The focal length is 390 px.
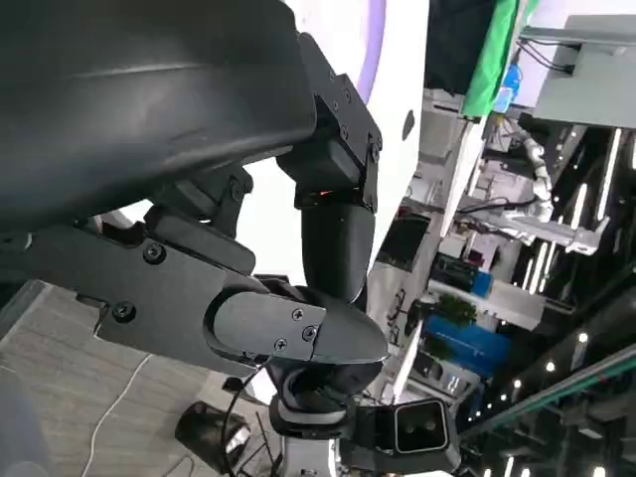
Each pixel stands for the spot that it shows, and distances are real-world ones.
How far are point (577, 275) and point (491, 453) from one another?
227.5cm

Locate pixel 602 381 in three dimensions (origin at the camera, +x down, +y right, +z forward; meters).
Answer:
(1.242, 2.445, 3.385)

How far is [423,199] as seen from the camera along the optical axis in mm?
2487

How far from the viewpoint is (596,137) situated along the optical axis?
4588 mm

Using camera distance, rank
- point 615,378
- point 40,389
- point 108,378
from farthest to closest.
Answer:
point 615,378, point 108,378, point 40,389

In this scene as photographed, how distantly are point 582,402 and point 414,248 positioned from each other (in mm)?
2493

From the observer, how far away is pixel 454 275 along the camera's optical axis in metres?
4.927

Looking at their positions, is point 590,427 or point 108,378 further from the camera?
point 590,427

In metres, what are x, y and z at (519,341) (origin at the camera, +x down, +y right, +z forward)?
(1.224, 2.353, 4.672)

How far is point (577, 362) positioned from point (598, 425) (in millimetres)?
610

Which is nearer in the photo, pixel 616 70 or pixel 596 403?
pixel 616 70

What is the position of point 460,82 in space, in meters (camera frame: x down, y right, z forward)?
(-0.381, 0.331, 0.940)

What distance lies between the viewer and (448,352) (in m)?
4.926

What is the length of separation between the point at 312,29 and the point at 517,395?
5.073 meters

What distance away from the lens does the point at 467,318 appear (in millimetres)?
4867

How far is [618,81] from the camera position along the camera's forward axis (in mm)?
1197

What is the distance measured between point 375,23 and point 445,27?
60.0 cm

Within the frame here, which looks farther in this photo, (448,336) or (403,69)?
(448,336)

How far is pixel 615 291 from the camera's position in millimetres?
3661

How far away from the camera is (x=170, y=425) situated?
1.656 m

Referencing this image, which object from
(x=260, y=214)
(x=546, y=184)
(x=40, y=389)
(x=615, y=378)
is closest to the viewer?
(x=260, y=214)

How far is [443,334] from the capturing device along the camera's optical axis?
4.957 meters

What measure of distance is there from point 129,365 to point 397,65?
1.295 meters
